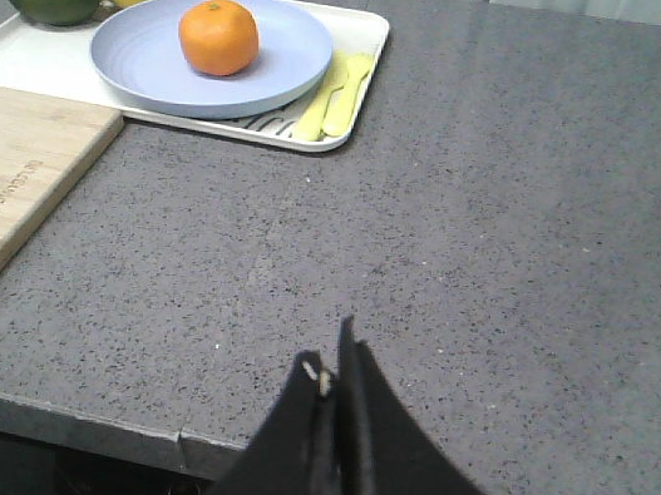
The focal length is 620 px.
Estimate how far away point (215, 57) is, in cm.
55.4
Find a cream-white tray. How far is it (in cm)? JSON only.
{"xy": [14, 60], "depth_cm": 59.8}
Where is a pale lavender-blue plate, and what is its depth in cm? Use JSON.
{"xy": [291, 60], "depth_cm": 61.2}
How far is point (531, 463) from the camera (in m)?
0.33
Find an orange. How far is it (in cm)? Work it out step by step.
Pixel: (217, 36)
Endpoints: (179, 37), (259, 37)
Size in pixels = 259 - 179 = 80 px
Actual size ≈ 7.1 cm
Depth = focal length * actual size / size in pixels = 620 * 7.1 / 80 = 55.0 cm
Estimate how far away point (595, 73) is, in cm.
64.0
